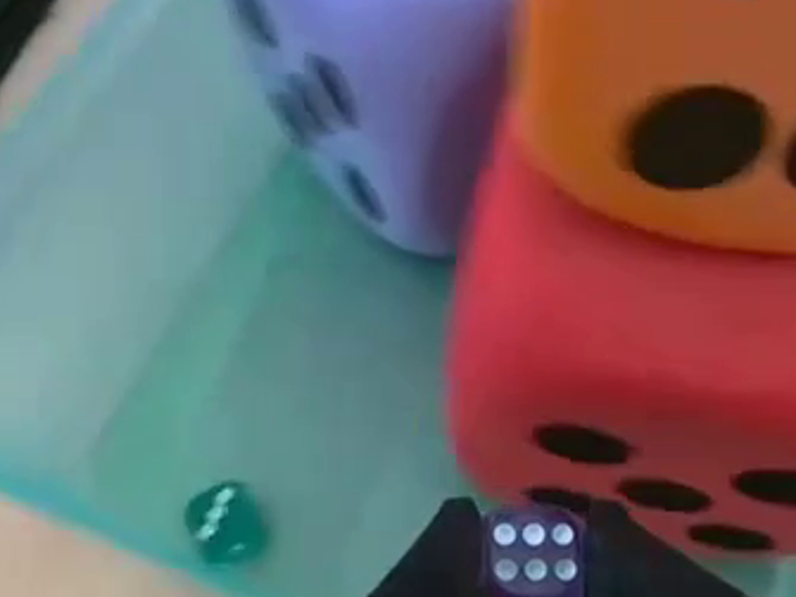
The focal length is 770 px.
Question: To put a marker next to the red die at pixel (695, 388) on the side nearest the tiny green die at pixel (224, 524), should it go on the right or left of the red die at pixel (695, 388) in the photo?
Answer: Left.

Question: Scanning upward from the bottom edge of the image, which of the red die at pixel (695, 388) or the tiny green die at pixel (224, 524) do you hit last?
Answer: The red die.

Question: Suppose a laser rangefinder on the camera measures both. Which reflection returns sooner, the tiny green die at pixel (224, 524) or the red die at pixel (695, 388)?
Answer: The red die.

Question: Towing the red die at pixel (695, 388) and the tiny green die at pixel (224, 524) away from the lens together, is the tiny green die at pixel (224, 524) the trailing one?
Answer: No.

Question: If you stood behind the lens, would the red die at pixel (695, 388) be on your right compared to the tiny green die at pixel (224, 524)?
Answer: Yes.

